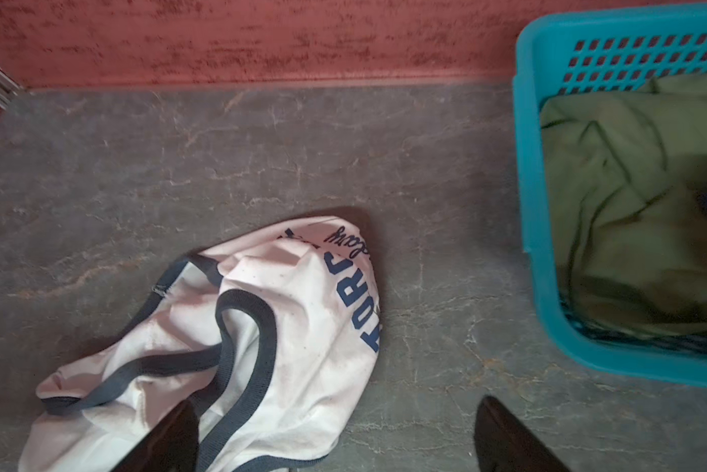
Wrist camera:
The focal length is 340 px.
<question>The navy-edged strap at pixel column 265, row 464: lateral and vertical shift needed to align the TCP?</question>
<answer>Left 2.0 inches / down 7.7 inches.</answer>
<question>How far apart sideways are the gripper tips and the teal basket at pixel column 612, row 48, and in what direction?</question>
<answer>Right 9.4 inches.</answer>
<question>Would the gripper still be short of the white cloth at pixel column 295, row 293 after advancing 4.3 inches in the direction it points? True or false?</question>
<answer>True.</answer>
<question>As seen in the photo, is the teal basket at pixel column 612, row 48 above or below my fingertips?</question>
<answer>Above.</answer>
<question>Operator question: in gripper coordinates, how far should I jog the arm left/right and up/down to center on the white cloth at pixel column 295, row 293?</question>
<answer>Left 1.0 inches / down 3.2 inches.</answer>
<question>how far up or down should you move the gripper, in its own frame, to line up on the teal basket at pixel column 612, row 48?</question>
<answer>Up 3.3 inches.</answer>
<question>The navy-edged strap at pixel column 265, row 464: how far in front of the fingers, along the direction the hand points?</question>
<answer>4.1 inches.</answer>
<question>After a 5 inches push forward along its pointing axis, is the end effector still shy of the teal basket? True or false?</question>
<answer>True.</answer>
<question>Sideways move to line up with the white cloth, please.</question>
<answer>Left 1.0 inches.</answer>
